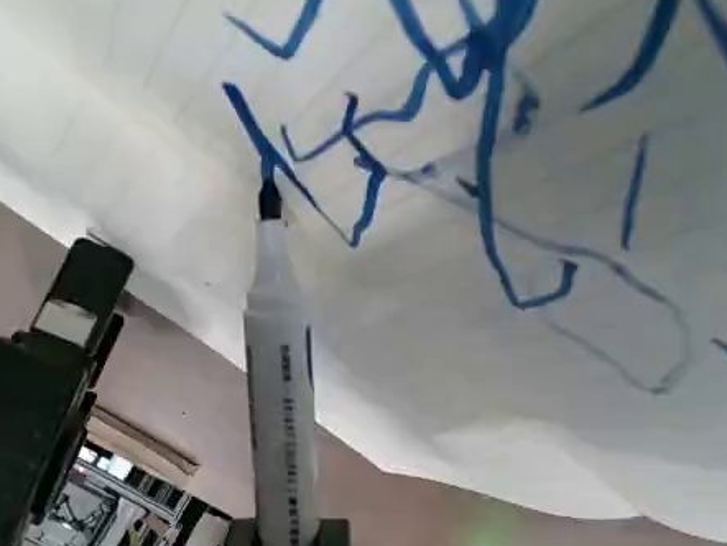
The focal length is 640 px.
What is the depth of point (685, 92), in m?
0.073
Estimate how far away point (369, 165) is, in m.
0.111
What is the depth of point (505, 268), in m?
0.117
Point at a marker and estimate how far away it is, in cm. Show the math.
Pixel: (273, 318)
Edges: (253, 448), (312, 444)
Span in pixels = sqrt((312 - 253)^2 + (448 - 444)^2) = 59 px
Physical span: about 1.3 cm
Distance from the camera = focal length * physical span / span in pixels = 640 * 1.3 / 59 = 14.1 cm
